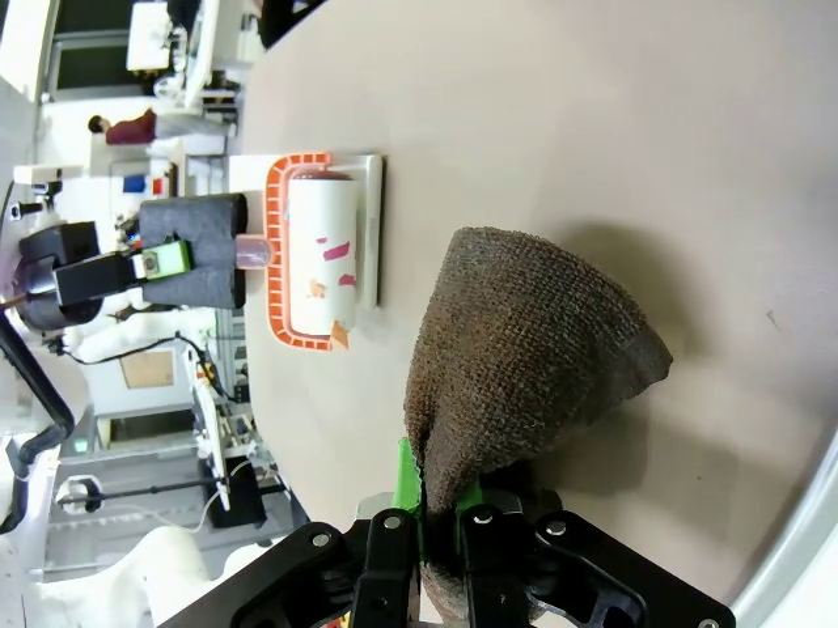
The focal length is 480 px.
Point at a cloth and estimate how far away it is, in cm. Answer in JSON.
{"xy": [533, 346], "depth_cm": 11.4}
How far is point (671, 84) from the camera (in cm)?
13.7
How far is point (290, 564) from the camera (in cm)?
8.4
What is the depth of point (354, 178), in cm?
30.6
